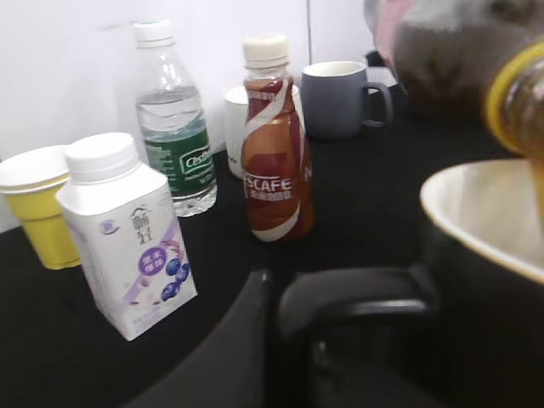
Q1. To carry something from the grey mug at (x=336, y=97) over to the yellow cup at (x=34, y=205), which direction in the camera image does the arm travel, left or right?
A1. Left.

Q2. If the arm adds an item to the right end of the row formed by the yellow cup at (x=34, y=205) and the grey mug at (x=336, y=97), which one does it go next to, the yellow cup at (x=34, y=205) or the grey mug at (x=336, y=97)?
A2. The grey mug.

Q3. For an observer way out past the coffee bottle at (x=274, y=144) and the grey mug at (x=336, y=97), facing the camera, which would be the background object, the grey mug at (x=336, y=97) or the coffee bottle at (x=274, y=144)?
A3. The coffee bottle.

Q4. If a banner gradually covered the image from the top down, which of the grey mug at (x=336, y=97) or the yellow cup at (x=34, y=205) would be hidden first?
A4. The grey mug.

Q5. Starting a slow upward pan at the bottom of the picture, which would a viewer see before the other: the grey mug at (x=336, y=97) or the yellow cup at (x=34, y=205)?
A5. The yellow cup.

